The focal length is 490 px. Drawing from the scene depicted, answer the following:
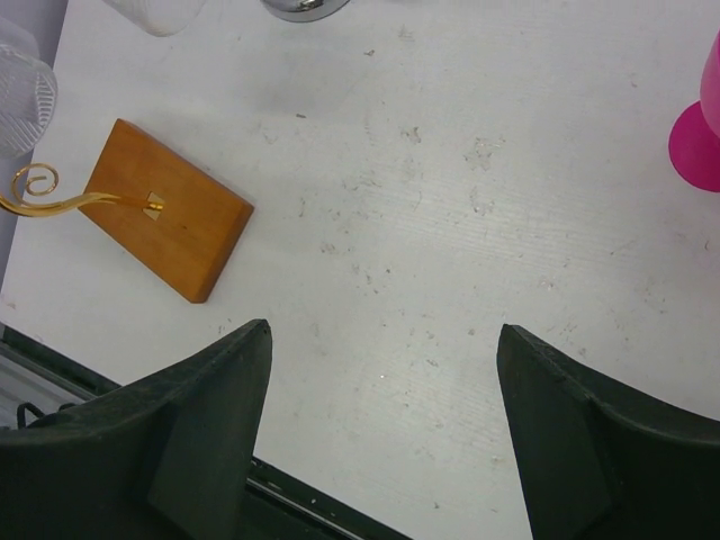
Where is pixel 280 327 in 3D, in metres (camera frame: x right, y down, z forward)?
(-0.078, 0.058, 0.498)

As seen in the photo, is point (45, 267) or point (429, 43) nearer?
point (429, 43)

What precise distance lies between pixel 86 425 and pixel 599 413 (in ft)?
0.257

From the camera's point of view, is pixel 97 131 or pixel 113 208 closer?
pixel 113 208

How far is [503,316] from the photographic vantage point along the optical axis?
0.407m

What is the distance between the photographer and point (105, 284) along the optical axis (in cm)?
60.4

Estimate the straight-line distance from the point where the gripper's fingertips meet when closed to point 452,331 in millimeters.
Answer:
288

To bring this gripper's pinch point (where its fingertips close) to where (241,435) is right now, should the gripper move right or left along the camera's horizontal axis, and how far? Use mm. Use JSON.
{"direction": "left", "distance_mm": 36}

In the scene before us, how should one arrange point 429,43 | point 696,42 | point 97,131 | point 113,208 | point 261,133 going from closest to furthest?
point 696,42 → point 429,43 → point 261,133 → point 113,208 → point 97,131

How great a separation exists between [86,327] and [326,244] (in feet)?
1.126

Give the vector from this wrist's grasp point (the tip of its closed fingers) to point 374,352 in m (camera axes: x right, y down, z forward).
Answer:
(0.007, 0.059, 0.306)

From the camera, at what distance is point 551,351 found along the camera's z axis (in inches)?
4.43

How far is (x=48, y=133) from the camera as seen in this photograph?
658mm

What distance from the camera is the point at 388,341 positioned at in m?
0.450

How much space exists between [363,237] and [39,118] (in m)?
0.261

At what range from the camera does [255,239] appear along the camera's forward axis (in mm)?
516

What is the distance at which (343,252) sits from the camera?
0.472 metres

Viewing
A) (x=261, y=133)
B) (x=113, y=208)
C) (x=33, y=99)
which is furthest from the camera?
(x=113, y=208)

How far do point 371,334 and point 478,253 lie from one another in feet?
0.407

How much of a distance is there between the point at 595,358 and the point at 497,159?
184mm

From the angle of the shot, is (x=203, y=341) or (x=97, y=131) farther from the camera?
(x=97, y=131)

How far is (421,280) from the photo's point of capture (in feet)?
1.441

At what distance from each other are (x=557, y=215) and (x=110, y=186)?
19.28 inches

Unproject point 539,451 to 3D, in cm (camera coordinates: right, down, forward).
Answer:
(4.0, 4.0, 10.5)

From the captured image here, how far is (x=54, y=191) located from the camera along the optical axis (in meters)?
0.647

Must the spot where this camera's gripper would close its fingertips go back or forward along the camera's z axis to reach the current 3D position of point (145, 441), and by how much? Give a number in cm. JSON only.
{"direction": "back", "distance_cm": 7.4}

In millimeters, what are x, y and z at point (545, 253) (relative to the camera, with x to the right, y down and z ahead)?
(154, -13, 396)
